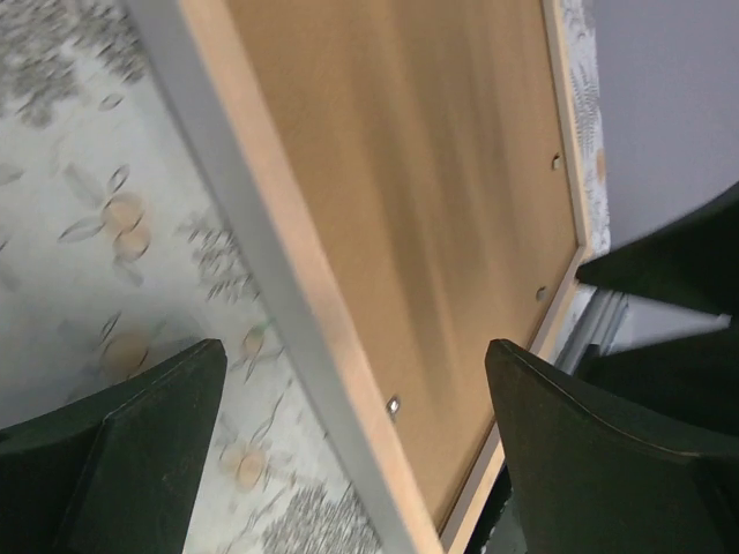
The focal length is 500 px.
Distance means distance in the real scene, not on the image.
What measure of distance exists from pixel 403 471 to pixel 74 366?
135 millimetres

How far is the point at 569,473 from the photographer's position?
0.300ft

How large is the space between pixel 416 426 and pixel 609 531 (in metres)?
0.155

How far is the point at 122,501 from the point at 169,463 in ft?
0.067

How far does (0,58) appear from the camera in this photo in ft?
0.350

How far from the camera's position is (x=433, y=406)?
242 mm

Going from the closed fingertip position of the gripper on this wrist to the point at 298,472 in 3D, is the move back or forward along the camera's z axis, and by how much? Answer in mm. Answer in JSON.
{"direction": "forward", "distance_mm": 33}

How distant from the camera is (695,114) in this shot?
0.567 m

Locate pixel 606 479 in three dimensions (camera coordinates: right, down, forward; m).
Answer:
(0.037, 0.032, 0.078)

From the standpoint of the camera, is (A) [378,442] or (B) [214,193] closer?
(B) [214,193]

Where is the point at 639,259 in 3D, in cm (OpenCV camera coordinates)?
(13.7, -0.9, 25.2)

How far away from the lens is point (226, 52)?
13.0 centimetres

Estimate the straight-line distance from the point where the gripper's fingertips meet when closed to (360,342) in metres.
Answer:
0.047

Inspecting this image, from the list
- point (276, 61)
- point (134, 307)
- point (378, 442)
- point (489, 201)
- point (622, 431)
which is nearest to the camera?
point (622, 431)

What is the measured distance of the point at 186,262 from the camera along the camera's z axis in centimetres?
14.4

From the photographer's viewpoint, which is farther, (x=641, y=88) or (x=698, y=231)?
(x=641, y=88)

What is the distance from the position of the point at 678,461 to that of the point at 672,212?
0.669 metres

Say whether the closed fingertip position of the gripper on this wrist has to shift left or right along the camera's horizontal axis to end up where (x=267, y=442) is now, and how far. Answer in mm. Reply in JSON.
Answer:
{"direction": "left", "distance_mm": 31}

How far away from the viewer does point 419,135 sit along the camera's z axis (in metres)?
0.228

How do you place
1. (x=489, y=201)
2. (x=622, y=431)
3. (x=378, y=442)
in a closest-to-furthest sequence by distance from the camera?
(x=622, y=431) → (x=378, y=442) → (x=489, y=201)

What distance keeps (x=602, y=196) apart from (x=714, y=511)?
584 mm

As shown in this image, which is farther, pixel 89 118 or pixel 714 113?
pixel 714 113

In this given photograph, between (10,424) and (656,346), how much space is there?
20.0cm

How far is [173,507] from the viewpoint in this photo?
106mm

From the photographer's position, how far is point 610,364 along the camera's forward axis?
0.194m

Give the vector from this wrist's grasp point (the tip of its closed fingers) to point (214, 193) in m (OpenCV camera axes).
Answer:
(-0.044, -0.046, 0.002)

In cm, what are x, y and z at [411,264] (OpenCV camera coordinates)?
(1.9, -0.5, 22.3)
